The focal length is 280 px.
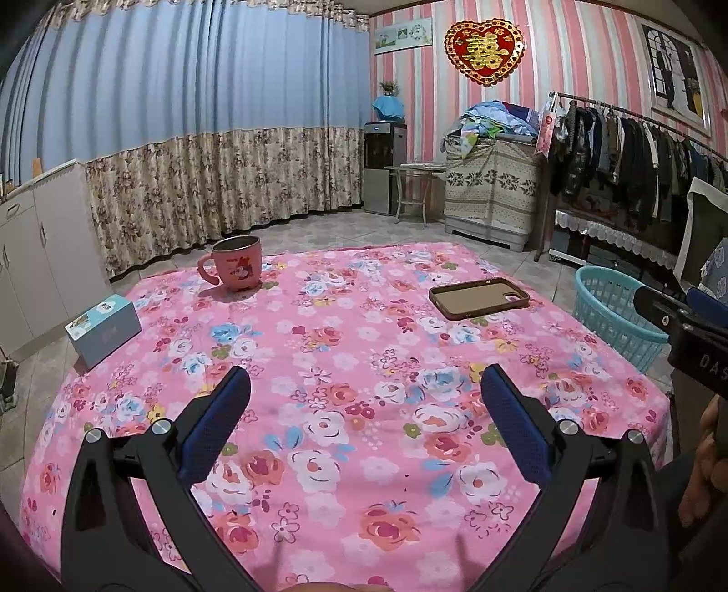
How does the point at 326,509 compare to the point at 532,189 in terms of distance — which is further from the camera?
the point at 532,189

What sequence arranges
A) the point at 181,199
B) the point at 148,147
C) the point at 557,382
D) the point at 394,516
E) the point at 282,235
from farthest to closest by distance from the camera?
the point at 282,235 → the point at 181,199 → the point at 148,147 → the point at 557,382 → the point at 394,516

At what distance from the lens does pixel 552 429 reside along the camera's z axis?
6.1 centimetres

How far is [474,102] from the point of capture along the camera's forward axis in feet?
6.87

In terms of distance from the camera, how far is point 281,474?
159mm

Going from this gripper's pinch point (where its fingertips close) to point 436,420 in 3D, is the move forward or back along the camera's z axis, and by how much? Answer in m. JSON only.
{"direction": "forward", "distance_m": 0.073}

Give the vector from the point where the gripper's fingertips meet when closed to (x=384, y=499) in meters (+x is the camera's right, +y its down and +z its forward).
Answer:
(0.014, 0.100, 0.014)

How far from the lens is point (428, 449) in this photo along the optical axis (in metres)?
0.18

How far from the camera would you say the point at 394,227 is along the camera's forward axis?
249.1cm

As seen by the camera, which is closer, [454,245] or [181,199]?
[454,245]

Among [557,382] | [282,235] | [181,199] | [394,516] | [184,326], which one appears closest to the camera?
[394,516]

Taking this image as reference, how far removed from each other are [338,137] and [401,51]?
1315 millimetres

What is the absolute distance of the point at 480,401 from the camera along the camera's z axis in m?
0.22

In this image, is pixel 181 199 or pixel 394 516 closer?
pixel 394 516

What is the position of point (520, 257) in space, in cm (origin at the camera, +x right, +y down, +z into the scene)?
(119.4, -25.1, 189.7)

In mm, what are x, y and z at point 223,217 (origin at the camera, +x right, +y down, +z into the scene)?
(-1224, -634, 2186)

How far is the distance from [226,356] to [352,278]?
232mm

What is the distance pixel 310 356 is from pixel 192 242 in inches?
89.61

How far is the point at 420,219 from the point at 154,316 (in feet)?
8.57

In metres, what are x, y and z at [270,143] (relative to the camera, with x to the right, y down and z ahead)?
(-0.854, -1.344, 2.229)

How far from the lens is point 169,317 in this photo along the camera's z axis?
33.5 cm

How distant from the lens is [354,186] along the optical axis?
304.5cm

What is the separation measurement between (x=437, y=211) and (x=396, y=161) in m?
0.69

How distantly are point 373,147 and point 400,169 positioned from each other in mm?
603

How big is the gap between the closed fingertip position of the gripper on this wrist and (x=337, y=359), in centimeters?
15.2

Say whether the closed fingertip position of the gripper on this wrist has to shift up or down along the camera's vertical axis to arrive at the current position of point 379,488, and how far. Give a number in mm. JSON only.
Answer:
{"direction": "down", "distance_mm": 96}

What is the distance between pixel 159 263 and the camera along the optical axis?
1.79 metres
